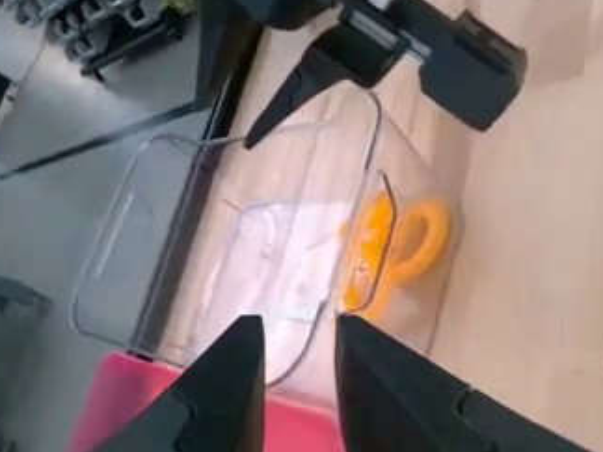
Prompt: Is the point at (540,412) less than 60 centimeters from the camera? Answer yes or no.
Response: yes

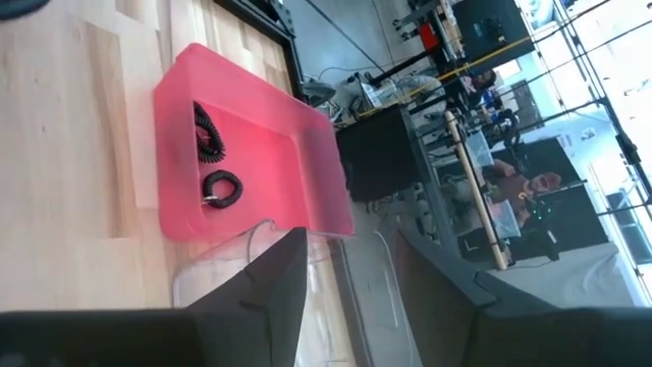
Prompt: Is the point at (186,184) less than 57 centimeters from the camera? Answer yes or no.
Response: yes

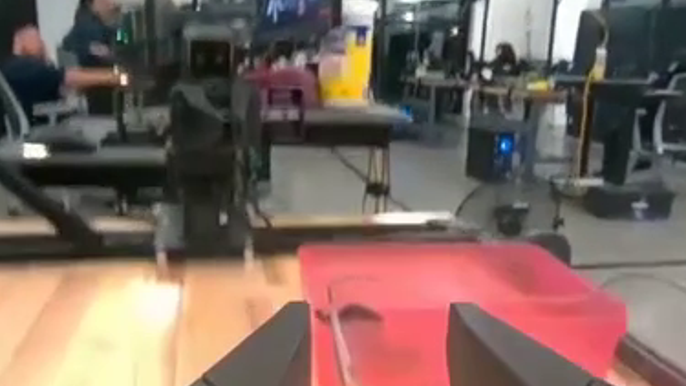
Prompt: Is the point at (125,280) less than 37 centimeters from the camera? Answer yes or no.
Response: no

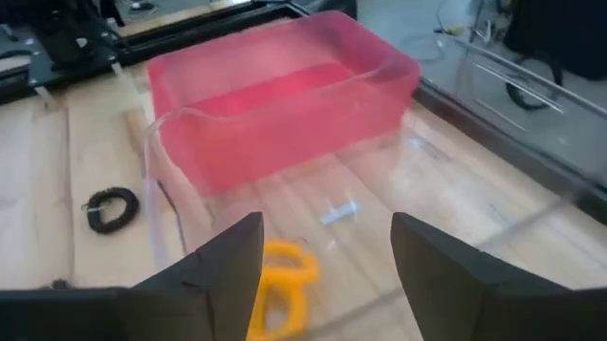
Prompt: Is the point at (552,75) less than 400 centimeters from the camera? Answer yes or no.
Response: yes

